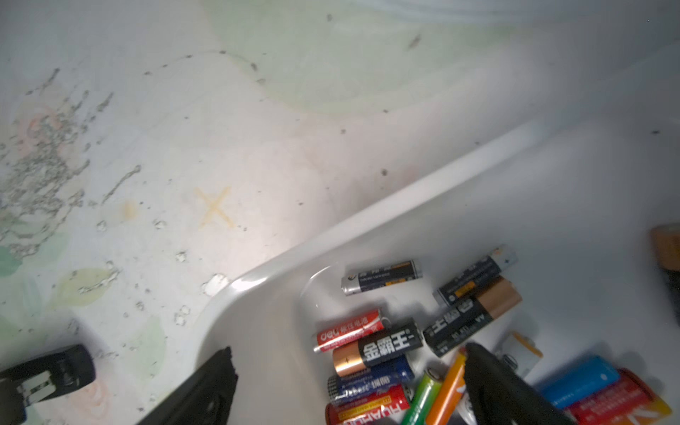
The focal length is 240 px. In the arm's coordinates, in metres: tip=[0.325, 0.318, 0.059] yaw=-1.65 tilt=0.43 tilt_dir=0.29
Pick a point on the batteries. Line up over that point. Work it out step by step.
Batteries: at (375, 349)
Where the gripper would land: (355, 307)
Offset right in the picture ≈ 0.011 m
Offset up in the picture ≈ -0.018 m
Picture right, in the arm's axes = (cos(yaw), sin(yaw)) = (cos(-1.65), sin(-1.65)) = (-0.079, -0.997)
Picture up, in the arm's axes = (-sin(yaw), cos(yaw)) = (0.997, -0.079)
Move = offset right · picture right + offset up · picture up = 0.011 · (-0.079, -0.997) + (-0.018) · (0.997, -0.079) = (-0.019, -0.010) m
Goal = tip + move = (0.325, 0.318) + (-0.019, -0.010) = (0.306, 0.308) m
Distance to move = √((-0.019)² + (-0.010)²) = 0.021 m
Lined up before the move (within 0.02 m)? 0.021 ≥ 0.02, so no
